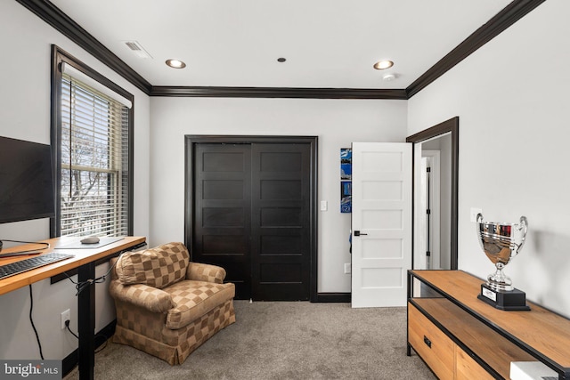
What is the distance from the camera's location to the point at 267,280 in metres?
3.29

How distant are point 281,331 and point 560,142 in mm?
2465

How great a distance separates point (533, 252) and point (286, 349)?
1.89 m

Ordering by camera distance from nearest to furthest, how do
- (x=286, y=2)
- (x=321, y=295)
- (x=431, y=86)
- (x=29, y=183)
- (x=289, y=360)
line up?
1. (x=29, y=183)
2. (x=286, y=2)
3. (x=289, y=360)
4. (x=431, y=86)
5. (x=321, y=295)

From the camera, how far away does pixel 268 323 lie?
271 cm

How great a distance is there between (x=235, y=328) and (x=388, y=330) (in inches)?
57.6

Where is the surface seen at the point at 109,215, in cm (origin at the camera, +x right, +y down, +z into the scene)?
(-168, 25, 258)

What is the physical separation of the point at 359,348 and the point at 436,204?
2954 mm

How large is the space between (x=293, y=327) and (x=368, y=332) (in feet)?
2.32

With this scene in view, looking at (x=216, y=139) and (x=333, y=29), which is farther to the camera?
(x=216, y=139)

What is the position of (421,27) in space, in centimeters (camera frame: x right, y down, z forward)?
(100, -119, 198)

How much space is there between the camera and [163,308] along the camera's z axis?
203 cm

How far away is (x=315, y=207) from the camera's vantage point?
3230mm

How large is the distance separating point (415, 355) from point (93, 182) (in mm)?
3084

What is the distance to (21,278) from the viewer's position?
103cm

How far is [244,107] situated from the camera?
3211mm

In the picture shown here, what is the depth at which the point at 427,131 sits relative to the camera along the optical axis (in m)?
2.81

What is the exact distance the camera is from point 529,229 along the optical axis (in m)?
1.65

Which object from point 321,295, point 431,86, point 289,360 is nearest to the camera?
point 289,360

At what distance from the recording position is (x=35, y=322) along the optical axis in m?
1.72

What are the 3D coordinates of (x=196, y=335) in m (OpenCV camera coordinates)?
(-0.73, 1.20, 2.22)

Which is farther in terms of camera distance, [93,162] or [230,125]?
[230,125]

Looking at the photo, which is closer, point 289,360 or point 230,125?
point 289,360
